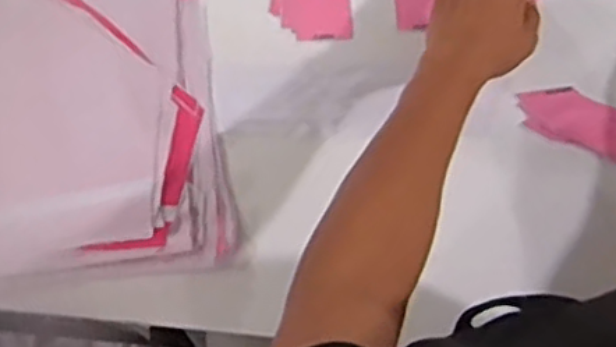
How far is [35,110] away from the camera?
693 mm

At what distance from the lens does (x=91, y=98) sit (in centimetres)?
70.0

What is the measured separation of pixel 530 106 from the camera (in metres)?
0.723

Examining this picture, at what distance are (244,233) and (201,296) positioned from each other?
0.207 feet

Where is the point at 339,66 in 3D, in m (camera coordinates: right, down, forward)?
(0.028, -0.098, 0.733)

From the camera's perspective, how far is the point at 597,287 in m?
0.692

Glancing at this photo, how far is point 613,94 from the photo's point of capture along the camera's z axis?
2.422ft

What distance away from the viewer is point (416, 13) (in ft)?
2.418

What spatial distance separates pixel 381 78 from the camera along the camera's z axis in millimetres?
730

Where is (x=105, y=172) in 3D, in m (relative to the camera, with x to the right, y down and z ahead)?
(-0.173, -0.001, 0.680)

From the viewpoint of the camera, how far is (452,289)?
689mm

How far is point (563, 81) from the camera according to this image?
73.3cm

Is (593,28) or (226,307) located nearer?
(226,307)

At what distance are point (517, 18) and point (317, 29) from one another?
7.10 inches

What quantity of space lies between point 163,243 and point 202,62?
0.172 m

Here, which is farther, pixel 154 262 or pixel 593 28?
pixel 593 28

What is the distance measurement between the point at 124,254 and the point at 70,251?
4.5 centimetres

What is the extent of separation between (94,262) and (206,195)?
10.8 cm

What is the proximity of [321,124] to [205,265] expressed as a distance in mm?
161

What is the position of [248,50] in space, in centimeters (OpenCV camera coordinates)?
(-5.5, -11.2, 73.2)

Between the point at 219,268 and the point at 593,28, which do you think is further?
the point at 593,28
